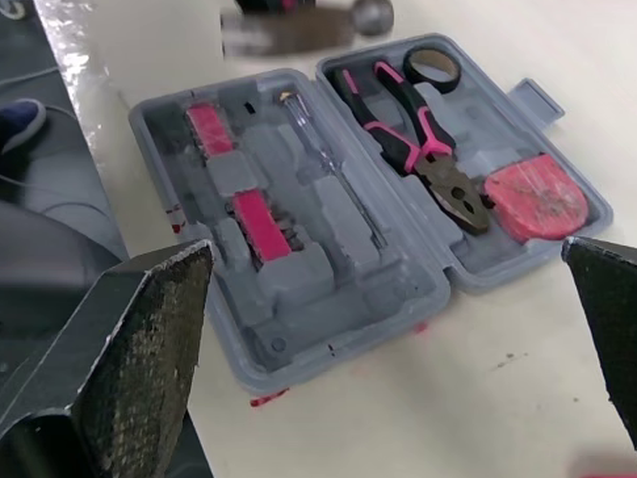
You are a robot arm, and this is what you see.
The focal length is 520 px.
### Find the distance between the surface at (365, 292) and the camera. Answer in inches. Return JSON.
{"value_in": 10.8}

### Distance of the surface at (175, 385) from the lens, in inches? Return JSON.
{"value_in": 3.2}

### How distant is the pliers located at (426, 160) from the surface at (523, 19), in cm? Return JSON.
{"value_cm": 24.0}

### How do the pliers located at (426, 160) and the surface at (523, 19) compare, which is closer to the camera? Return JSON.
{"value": "pliers located at (426, 160)"}

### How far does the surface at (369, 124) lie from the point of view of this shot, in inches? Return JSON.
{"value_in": 13.2}

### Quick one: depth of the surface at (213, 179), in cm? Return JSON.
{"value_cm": 29.8}

